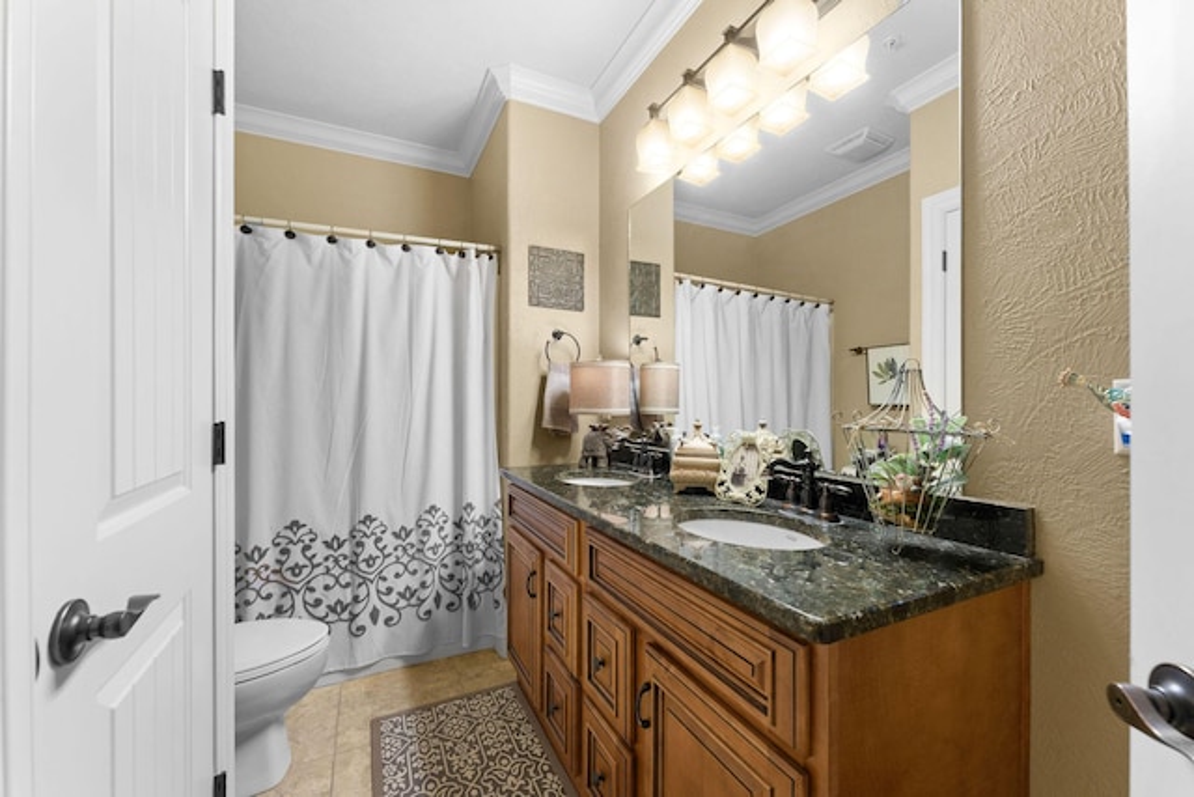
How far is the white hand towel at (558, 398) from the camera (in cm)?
235.4
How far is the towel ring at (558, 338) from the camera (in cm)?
242.5
